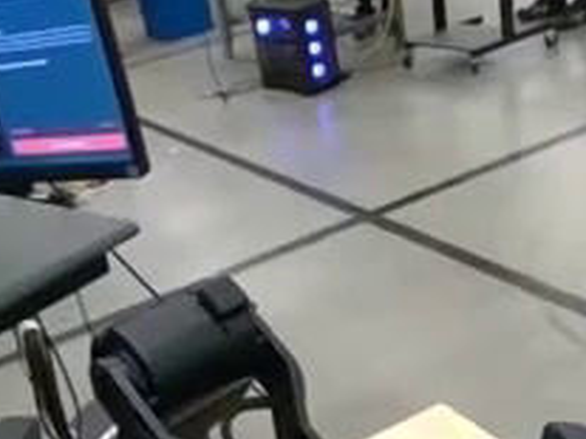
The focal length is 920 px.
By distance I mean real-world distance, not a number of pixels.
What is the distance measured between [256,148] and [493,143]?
1123 millimetres

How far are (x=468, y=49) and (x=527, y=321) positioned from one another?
9.104 feet

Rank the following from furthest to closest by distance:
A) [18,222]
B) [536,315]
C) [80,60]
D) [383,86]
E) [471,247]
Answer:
[383,86]
[471,247]
[536,315]
[18,222]
[80,60]

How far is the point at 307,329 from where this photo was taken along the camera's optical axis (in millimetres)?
2938

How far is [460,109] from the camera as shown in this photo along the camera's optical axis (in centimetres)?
468.1

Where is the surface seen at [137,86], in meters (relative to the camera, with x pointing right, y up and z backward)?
(-0.999, 0.836, -5.886)

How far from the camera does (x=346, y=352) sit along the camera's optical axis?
2.780 meters

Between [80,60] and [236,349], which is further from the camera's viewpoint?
[80,60]

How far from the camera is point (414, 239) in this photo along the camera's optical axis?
3.441 m

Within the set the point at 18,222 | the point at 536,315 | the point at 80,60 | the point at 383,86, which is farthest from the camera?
the point at 383,86

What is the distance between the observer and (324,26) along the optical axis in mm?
5264

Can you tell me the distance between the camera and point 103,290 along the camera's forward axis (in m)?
3.386

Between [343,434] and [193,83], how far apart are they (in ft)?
12.284

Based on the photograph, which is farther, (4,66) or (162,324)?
(4,66)

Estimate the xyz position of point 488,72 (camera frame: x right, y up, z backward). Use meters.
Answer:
(1.028, 0.775, -5.148)

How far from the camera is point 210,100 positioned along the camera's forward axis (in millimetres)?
5431

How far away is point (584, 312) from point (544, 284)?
0.705ft

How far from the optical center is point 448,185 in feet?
12.574

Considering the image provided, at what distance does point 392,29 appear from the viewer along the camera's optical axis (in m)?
5.690

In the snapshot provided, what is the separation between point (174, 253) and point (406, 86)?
2.043 meters

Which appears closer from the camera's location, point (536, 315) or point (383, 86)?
point (536, 315)

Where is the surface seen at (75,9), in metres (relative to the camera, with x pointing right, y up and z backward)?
(-0.221, 0.210, -0.935)

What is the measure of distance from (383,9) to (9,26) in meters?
5.044
